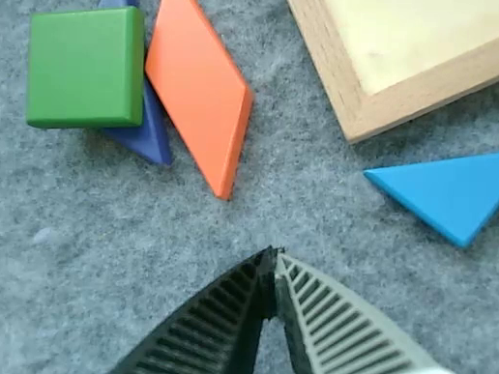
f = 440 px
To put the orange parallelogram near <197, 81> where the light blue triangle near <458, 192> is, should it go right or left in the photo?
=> Right
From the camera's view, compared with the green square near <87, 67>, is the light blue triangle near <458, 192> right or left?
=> Right
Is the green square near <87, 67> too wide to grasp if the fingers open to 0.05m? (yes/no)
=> No
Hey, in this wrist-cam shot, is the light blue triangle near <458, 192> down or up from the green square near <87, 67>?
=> Down
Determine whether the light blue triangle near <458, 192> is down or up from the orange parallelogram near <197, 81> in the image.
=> Down
